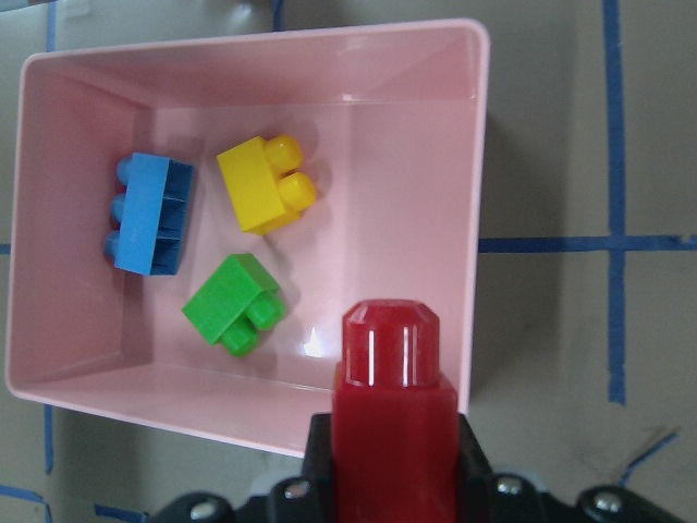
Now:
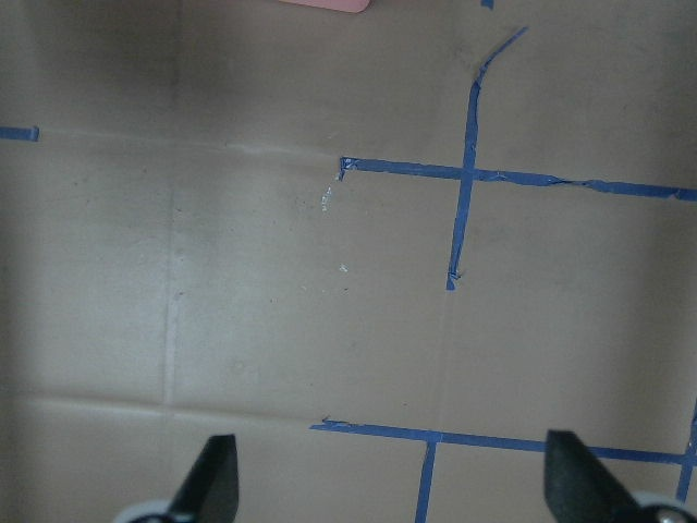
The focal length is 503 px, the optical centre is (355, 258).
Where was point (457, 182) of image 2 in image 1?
out of view
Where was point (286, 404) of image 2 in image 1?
out of view
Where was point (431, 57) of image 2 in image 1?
[550, 459]
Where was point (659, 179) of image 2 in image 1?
out of view
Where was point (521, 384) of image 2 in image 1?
out of view
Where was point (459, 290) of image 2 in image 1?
out of view
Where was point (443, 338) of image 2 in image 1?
out of view
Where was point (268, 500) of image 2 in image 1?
out of view
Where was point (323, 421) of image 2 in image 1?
out of view
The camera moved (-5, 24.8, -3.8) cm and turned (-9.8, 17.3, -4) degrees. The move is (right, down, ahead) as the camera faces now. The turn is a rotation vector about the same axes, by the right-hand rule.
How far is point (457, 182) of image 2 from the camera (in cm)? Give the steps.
Match in image 1: out of view, so can't triangulate
Depth ≈ 43.6 cm
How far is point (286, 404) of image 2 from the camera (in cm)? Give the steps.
Match in image 1: out of view, so can't triangulate
Depth ≈ 47.0 cm
